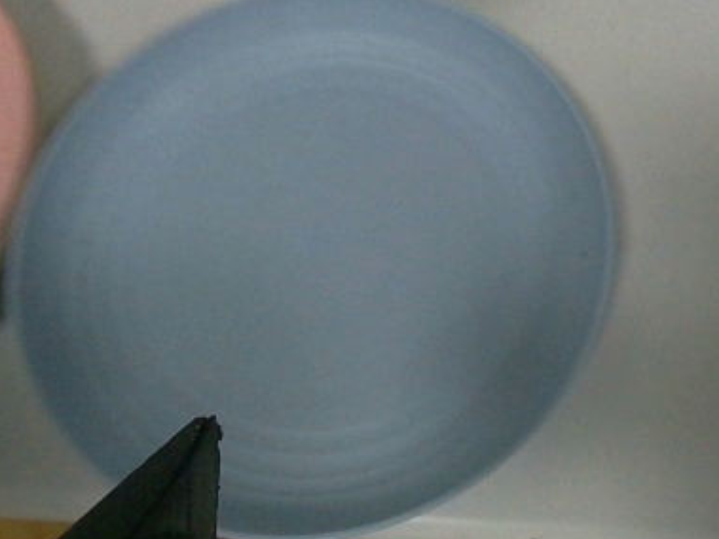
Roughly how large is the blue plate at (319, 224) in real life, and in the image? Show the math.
Actual size ≈ 23.1 cm
Edges: (53, 411), (577, 112)
Apparent size = √((577 - 53)² + (411 - 112)²) = 603 px
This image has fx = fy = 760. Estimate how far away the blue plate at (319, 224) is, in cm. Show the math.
Depth = focal length · actual size / apparent size = 760 · 23.1 / 603 = 29.1 cm
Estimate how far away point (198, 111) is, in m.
0.337
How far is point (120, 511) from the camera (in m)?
0.079
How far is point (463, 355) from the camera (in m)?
0.289
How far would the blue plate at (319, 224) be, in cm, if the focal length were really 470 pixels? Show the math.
Depth = focal length · actual size / apparent size = 470 · 23.1 / 603 = 18.0 cm
